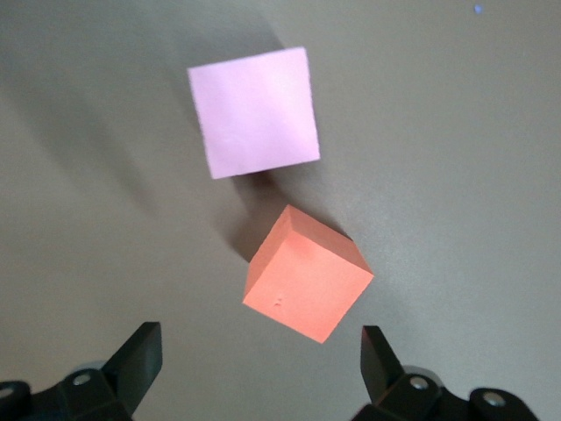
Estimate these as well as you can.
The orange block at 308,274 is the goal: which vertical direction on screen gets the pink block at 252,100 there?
down
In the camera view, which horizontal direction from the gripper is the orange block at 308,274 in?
right
